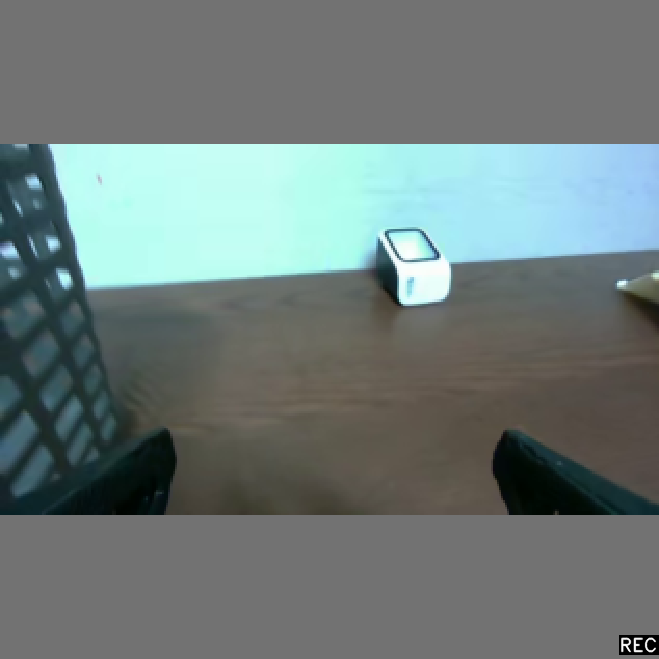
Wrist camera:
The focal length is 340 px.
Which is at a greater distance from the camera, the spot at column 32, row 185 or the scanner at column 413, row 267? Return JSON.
{"estimate": "scanner at column 413, row 267"}
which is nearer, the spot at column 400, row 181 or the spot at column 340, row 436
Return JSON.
{"estimate": "spot at column 340, row 436"}
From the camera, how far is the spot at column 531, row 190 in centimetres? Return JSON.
{"estimate_cm": 61.8}
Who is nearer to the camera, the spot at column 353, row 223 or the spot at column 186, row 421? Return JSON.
{"estimate": "spot at column 186, row 421"}
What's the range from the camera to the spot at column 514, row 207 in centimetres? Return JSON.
{"estimate_cm": 62.8}
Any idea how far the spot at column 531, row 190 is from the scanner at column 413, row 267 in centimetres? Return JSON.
{"estimate_cm": 33.6}
